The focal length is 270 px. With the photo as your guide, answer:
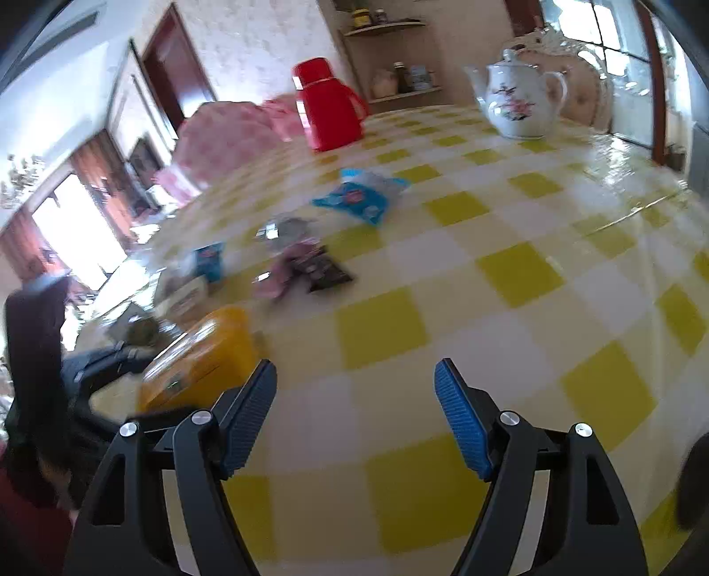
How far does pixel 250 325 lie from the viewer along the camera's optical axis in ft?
0.737

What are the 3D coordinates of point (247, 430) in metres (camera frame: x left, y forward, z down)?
(0.038, 0.081, 0.048)

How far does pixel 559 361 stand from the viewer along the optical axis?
124mm

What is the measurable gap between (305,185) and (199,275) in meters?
0.259

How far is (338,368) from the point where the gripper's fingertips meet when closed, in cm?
4.3

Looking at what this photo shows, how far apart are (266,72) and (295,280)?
144.8 cm

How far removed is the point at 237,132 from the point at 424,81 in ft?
2.981

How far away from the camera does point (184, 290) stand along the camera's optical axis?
0.234 meters

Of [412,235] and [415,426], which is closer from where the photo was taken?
[415,426]

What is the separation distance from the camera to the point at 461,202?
0.262m

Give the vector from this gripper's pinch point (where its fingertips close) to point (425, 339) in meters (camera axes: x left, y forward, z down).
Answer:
(-0.042, 0.037, -0.008)

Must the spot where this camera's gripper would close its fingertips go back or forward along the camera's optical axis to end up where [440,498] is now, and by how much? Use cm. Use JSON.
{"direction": "back", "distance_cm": 3.1}

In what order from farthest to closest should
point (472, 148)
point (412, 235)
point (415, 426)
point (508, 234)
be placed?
point (472, 148), point (412, 235), point (508, 234), point (415, 426)

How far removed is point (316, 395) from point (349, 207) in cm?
18.7

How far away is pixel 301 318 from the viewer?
211mm

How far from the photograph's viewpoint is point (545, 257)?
178 millimetres

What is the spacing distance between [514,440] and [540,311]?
121 millimetres

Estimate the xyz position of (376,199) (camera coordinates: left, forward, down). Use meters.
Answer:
(-0.021, 0.274, -0.099)

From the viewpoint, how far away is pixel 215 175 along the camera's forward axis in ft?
3.417

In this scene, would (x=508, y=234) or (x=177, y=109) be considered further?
(x=177, y=109)

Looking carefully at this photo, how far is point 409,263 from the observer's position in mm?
219

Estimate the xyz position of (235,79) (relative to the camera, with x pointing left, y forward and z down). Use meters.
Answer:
(0.713, 1.119, -1.269)

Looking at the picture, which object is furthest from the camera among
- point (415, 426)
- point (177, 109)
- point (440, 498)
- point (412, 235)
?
point (177, 109)

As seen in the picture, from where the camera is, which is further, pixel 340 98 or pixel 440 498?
pixel 340 98

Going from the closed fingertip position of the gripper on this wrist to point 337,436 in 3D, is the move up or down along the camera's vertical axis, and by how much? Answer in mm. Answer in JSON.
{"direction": "down", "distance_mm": 43}

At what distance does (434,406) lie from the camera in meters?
0.134

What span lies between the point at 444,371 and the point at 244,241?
0.327 meters
